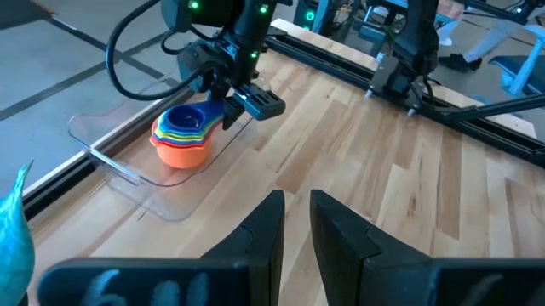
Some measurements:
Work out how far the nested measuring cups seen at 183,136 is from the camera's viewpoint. 0.383m.
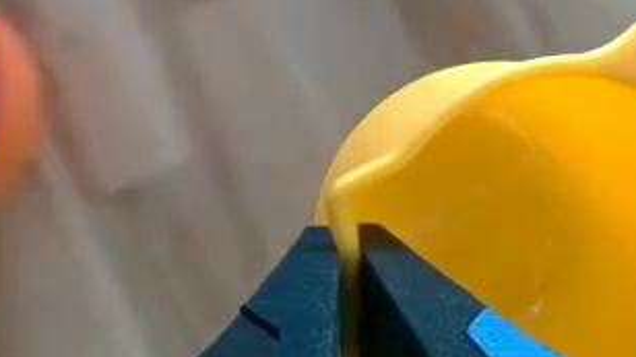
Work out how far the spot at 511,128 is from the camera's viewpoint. 0.133m.
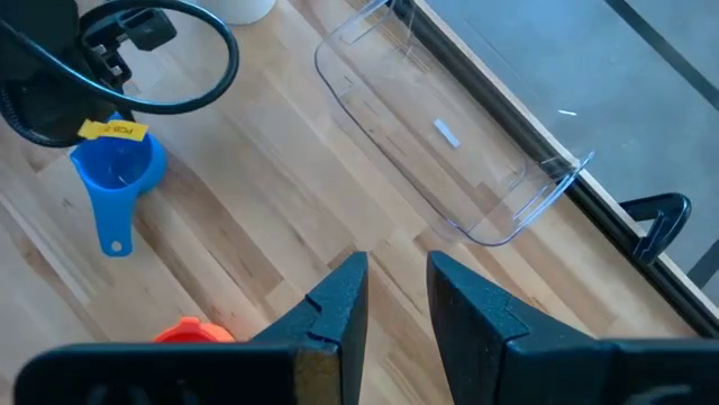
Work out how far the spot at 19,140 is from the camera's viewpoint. 0.406m.
